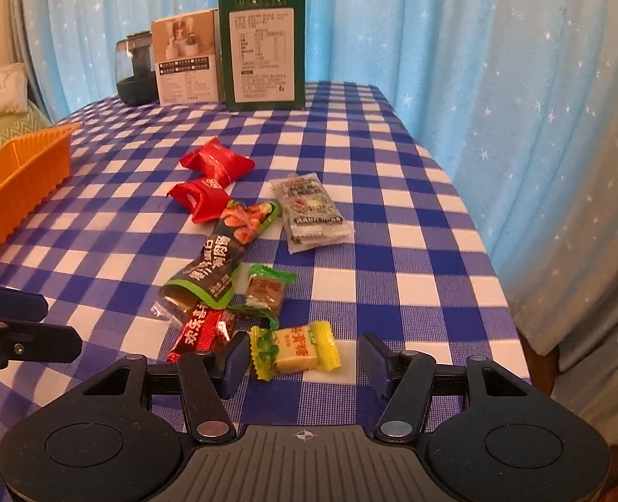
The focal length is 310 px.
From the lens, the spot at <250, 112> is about 44.9 cm away.
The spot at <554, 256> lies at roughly 80.0 cm from the camera.
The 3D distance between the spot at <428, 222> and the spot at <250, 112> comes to 33.5 cm.
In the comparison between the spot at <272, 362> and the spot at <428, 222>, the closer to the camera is the spot at <272, 362>.
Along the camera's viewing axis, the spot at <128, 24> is 69.3 cm out.
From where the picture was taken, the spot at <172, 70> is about 47.7 cm away.
